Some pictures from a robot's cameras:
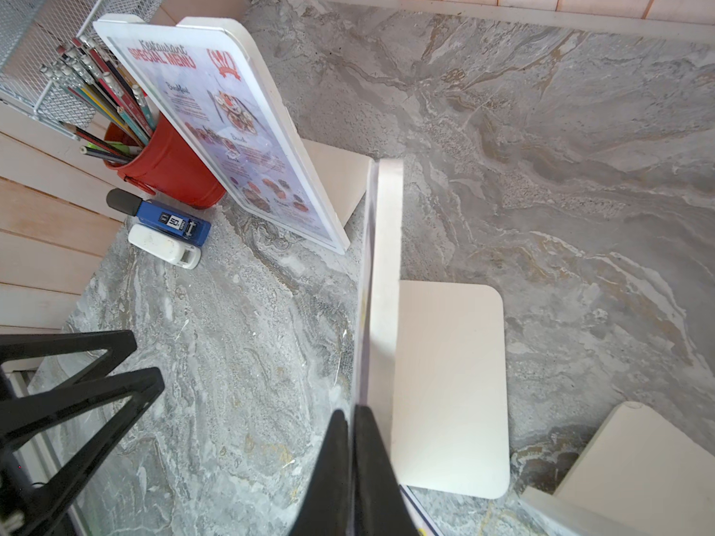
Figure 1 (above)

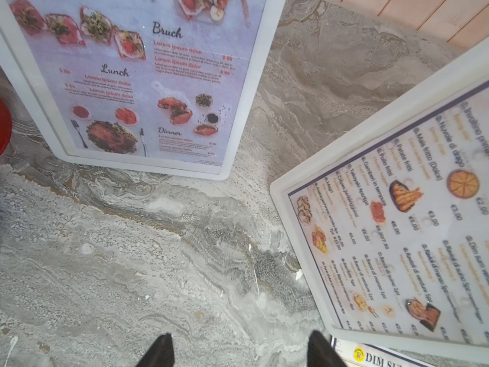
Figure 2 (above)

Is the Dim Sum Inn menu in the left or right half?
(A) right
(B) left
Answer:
(A) right
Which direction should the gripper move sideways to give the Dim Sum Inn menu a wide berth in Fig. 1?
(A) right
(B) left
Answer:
(A) right
